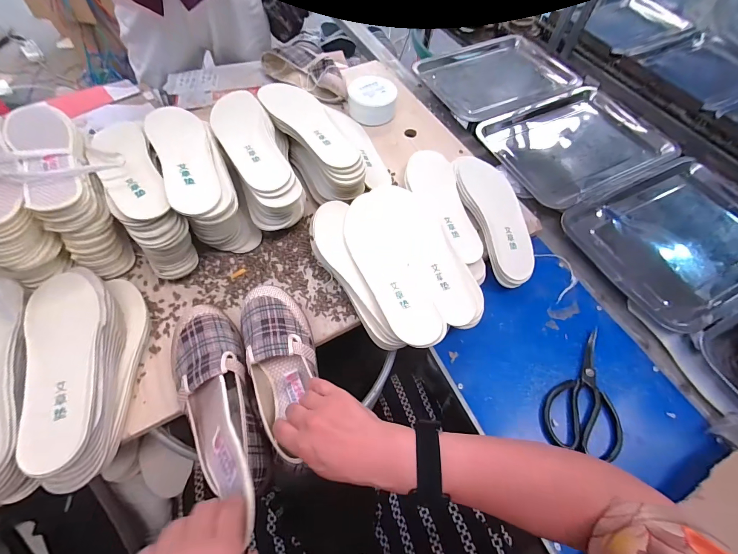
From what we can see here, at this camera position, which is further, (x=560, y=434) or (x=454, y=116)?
(x=454, y=116)

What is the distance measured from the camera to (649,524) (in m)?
0.224

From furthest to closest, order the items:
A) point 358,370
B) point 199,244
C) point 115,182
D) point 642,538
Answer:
point 358,370
point 199,244
point 115,182
point 642,538

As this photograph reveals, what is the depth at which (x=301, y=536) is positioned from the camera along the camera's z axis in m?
0.752

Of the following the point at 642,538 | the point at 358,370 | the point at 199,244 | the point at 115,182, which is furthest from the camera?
the point at 358,370

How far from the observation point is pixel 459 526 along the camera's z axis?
402 mm

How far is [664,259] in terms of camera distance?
58.8 cm

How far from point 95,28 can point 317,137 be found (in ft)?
5.592

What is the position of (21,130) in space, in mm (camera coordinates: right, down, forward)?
(-489, -207, 466)

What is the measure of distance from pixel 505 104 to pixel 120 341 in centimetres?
89.9

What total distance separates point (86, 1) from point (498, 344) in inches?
82.38

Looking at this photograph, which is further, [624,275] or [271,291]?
[624,275]

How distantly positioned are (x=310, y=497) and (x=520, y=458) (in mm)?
661

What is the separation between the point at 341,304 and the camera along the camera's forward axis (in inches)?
20.02

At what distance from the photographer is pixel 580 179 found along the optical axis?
0.683m

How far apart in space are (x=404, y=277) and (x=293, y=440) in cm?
24.7

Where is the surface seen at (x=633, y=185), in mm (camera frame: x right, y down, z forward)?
(530, -183, 663)

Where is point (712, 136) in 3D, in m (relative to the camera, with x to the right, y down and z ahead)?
(0.839, -0.343, 0.809)

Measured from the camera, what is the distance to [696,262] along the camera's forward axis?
1.909ft

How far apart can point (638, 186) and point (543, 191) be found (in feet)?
0.619

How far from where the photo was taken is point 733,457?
0.419 m

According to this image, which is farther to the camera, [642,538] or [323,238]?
[323,238]

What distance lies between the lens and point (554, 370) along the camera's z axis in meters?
0.503
